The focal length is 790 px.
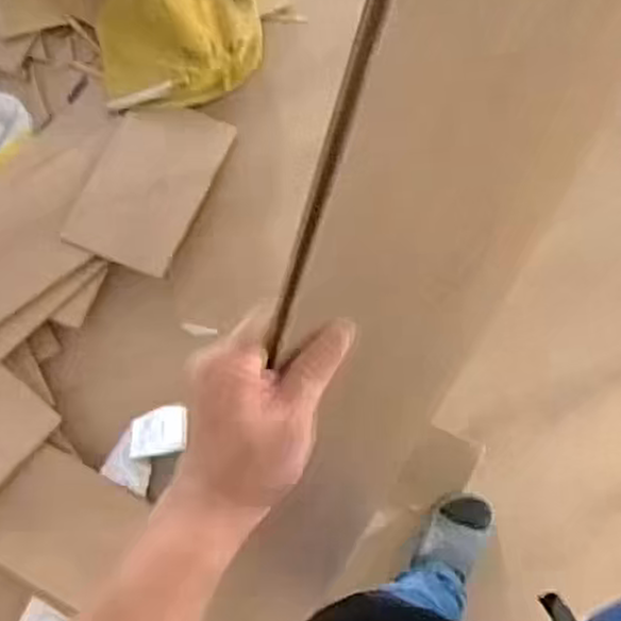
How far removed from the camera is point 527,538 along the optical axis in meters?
1.425

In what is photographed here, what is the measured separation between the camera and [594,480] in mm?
1449

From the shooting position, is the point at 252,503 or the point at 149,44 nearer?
the point at 252,503

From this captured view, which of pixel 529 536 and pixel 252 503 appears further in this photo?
pixel 529 536

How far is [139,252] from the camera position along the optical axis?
1494 mm

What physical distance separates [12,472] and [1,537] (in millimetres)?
111

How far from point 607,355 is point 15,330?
43.34 inches

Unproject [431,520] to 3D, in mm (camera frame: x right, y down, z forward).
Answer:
(215, 370, 1403)

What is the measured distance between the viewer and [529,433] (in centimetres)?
145.8

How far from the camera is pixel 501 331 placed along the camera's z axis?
1452mm

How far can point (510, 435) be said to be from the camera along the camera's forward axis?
1.455 meters

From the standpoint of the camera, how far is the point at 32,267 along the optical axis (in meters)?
1.501

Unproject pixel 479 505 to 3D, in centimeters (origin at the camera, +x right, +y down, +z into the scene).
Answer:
(30.4, 34.9, 141.8)

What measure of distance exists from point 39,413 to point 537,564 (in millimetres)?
938

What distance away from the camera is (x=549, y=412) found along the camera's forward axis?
146.3cm

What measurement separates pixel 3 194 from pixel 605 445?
123.9 cm

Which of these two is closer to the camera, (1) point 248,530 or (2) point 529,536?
(1) point 248,530

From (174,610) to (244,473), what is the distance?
0.245ft

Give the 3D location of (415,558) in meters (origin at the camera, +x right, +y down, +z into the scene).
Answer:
(0.185, 0.432, 1.390)

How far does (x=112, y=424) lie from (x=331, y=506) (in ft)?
2.565

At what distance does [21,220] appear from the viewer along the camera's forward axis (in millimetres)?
1516
